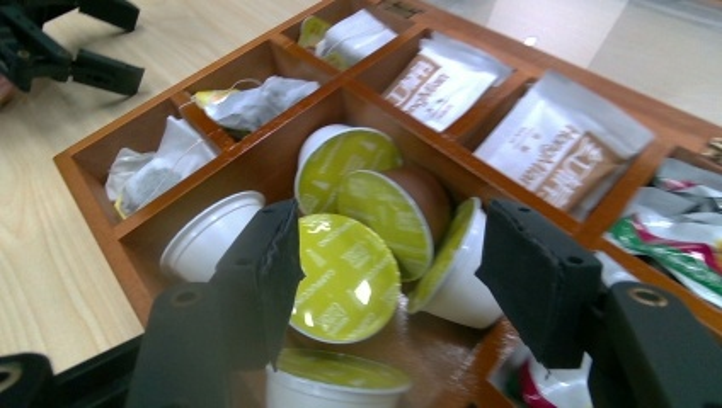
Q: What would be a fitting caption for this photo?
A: A robot gripper hovers over a wooden box of drink capsules and sachets.
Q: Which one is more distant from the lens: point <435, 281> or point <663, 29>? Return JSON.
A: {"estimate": "point <663, 29>"}
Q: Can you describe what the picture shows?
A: Black gripper fingers reach over a divided wooden box holding green-lidded capsules, tea bags and white and brown packets, on a light wood-grain surface.
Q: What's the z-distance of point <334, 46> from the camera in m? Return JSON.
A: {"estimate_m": 0.21}
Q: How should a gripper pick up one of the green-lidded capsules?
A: Grip it gently by its sides so that the cup isn't crushed and the foil-like lid isn't pierced.
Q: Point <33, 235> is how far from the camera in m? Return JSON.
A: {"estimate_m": 0.22}
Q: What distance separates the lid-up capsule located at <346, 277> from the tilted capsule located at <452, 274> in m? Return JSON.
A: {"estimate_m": 0.04}
